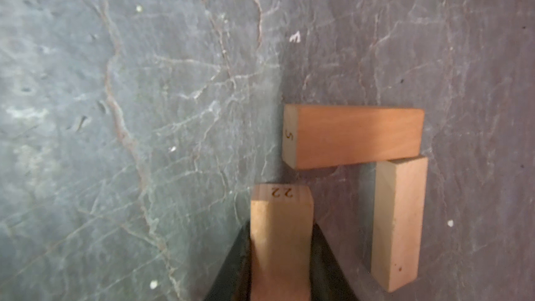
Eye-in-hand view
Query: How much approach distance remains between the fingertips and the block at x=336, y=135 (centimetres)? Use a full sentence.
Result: The axial distance from the jaws to the block at x=336, y=135 is 1.8 cm.
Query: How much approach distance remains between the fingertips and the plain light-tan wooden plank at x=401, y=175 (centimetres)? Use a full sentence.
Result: The axial distance from the jaws to the plain light-tan wooden plank at x=401, y=175 is 2.7 cm.
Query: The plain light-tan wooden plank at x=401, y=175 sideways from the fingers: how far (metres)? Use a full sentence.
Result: Centering the tool tip on the plain light-tan wooden plank at x=401, y=175 calls for a sideways translation of 0.067 m right.
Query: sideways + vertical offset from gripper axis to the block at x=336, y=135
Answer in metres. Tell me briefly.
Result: It's 0.026 m right and 0.040 m up.
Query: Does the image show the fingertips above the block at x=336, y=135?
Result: No.
